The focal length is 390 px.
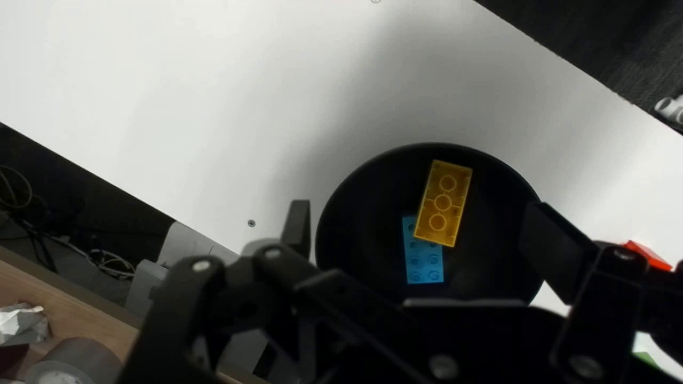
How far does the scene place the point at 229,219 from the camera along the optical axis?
376 millimetres

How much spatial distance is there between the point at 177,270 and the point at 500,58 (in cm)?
28.3

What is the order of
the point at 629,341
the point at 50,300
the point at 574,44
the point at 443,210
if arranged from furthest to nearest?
the point at 574,44 > the point at 50,300 > the point at 443,210 > the point at 629,341

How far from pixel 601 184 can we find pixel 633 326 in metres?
0.29

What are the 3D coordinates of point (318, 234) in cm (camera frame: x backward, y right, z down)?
(-28.9, -1.8, 3.0)

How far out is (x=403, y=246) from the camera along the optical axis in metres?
0.36

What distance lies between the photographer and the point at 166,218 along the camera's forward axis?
131.0 cm

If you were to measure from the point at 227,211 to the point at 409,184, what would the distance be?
0.569ft

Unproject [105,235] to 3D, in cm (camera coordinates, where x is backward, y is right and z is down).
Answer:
(-135.8, -82.4, 14.6)

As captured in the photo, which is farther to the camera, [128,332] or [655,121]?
[128,332]

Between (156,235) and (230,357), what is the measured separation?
1.685 ft

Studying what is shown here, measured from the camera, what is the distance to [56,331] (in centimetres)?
56.6

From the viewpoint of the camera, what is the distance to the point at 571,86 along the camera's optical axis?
0.30 m

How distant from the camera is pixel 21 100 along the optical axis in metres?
0.36

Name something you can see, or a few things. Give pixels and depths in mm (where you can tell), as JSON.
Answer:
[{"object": "blue block", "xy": [424, 261], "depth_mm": 340}, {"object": "green block", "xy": [645, 358]}, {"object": "red block", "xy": [648, 255]}, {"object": "yellow block", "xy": [443, 202], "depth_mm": 296}]

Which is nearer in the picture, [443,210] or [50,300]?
[443,210]

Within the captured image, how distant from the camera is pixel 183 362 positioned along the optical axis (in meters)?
0.07

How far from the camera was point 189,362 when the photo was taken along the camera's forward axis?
0.07 meters
